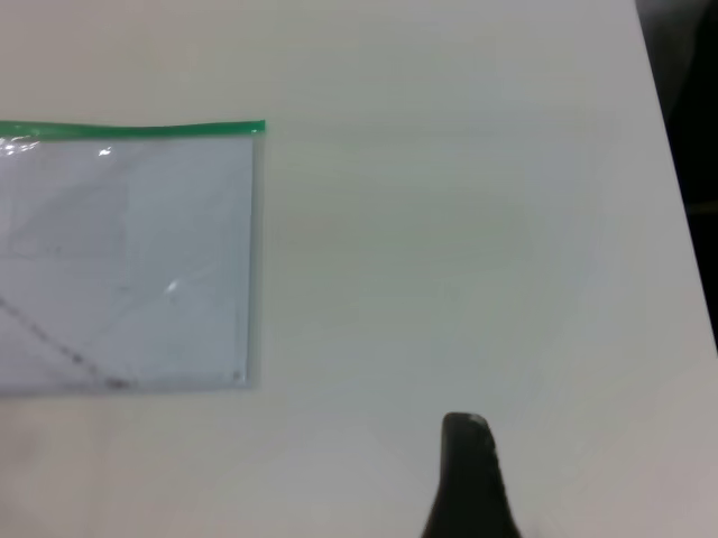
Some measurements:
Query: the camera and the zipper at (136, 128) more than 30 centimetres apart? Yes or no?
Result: yes
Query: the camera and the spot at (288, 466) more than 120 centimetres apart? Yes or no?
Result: no
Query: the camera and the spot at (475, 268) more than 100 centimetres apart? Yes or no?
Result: no
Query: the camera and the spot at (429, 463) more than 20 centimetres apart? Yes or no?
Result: yes
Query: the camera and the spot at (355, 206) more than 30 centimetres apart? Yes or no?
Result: yes
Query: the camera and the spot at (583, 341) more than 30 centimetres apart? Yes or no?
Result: yes
